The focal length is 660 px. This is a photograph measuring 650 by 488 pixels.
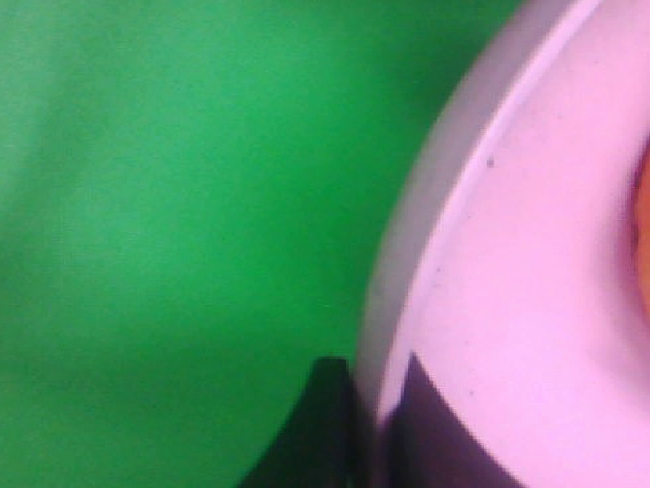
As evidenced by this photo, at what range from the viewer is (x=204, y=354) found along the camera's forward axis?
0.219m

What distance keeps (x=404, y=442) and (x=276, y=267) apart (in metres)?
0.141

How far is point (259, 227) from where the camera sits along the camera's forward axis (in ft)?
0.716

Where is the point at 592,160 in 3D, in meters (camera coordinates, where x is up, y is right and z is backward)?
(0.015, 0.049, -0.119)

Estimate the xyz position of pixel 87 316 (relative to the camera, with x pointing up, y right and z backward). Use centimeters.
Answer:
(-2.1, -6.9, -19.7)

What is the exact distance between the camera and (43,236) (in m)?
0.188

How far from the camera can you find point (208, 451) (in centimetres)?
22.6

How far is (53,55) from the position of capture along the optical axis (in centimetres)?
18.1

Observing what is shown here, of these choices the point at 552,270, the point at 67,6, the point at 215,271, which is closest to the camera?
the point at 552,270

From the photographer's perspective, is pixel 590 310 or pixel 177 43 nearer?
pixel 590 310

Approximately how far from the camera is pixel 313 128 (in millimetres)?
220

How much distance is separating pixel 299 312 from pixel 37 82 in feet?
0.355

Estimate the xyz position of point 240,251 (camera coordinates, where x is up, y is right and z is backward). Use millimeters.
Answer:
(-2, -27, -217)

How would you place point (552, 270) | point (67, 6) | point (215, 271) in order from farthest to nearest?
point (215, 271) > point (67, 6) > point (552, 270)

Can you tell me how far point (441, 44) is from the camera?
236mm

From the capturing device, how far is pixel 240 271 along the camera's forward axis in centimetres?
21.8

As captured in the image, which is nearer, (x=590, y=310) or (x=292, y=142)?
(x=590, y=310)

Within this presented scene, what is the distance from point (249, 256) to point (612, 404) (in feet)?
0.399

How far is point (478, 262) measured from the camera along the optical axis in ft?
0.375

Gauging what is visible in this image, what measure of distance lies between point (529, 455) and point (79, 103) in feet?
0.474

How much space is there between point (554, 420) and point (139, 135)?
0.135 m

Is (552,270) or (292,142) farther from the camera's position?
(292,142)

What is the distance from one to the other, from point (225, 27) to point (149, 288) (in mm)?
81
